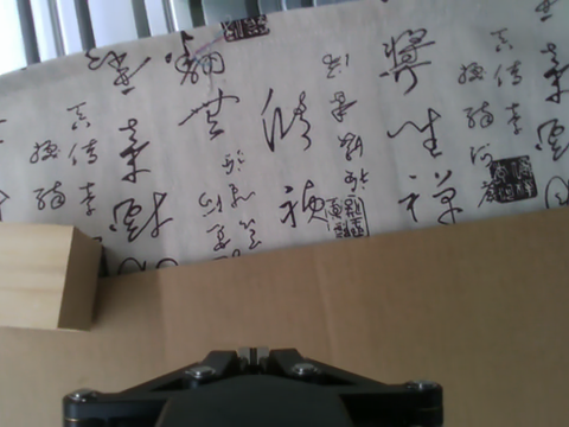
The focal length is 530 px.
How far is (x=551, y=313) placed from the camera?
1.242 ft

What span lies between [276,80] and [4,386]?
278mm

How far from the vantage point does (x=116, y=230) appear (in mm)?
368

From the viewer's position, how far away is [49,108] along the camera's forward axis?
0.37 meters

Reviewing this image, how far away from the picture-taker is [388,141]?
0.39 m

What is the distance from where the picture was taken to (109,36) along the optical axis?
0.38 m

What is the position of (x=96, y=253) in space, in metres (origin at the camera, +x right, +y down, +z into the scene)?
(-0.125, 0.026, 0.352)

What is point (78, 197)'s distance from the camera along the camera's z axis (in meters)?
0.37

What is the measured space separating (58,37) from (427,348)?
0.34 metres

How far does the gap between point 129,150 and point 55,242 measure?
0.307 feet

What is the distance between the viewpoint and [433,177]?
386 millimetres

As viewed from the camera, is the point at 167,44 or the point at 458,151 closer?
the point at 167,44

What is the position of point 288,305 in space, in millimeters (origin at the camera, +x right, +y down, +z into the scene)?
(3, 63, 367)

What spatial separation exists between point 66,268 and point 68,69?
0.448 ft

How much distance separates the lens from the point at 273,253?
0.37 meters

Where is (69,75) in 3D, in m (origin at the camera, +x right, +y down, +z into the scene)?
(-0.144, -0.093, 0.354)

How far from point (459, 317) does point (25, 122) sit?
0.33 metres

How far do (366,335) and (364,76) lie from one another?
18.2cm

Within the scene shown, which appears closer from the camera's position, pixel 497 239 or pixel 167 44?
pixel 167 44

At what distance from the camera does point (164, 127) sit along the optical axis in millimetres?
374
